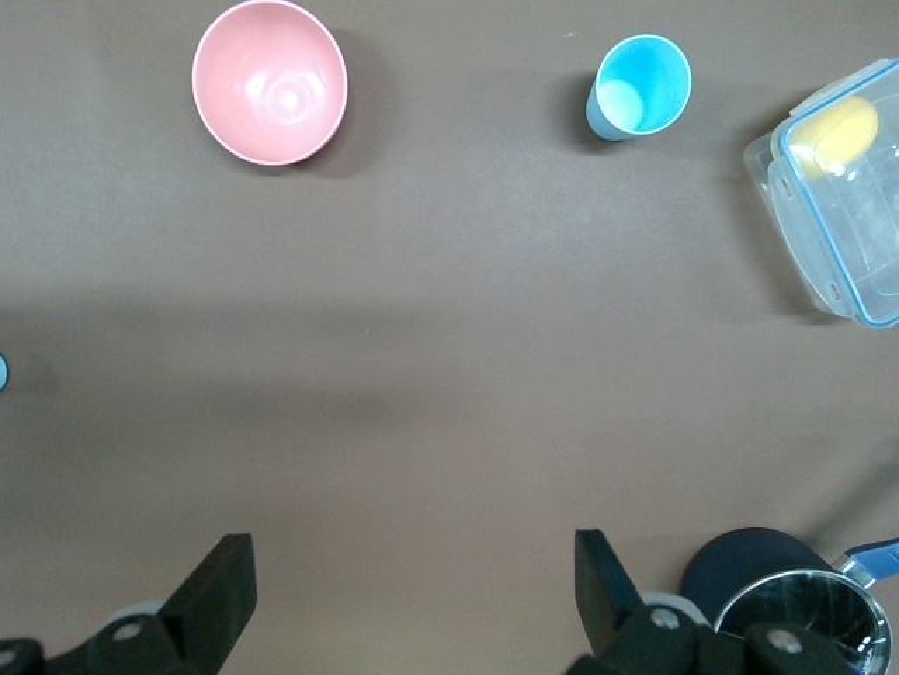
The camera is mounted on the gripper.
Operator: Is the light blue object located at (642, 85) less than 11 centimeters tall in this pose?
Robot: yes
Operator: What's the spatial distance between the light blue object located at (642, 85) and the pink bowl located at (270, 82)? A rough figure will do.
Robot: 34 centimeters
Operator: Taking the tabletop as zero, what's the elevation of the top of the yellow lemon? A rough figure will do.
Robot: 7 centimeters
